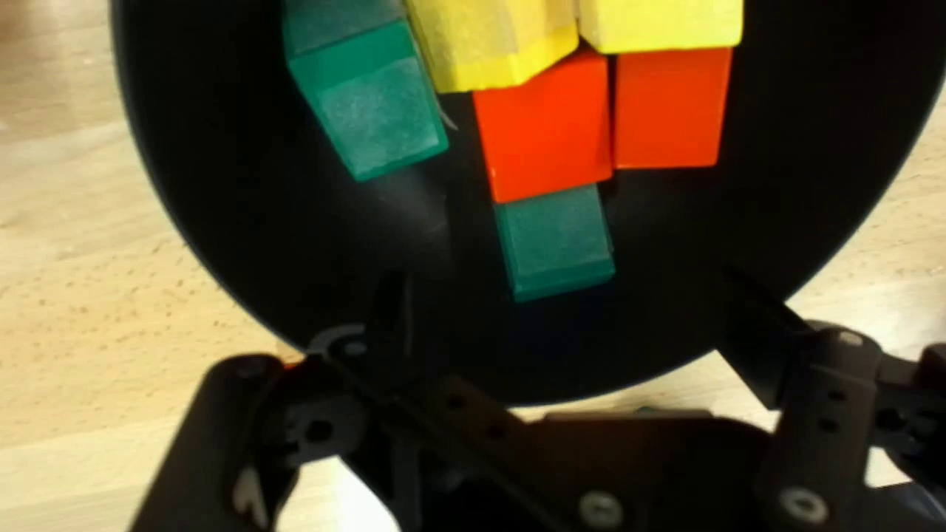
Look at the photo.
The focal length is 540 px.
Q: The green block at pixel (x=553, y=226) less wide than 56 mm? Yes or no?
A: Yes.
Q: Which is the far one, the green block at pixel (x=553, y=226) or the orange-red block at pixel (x=671, y=83)?
A: green block
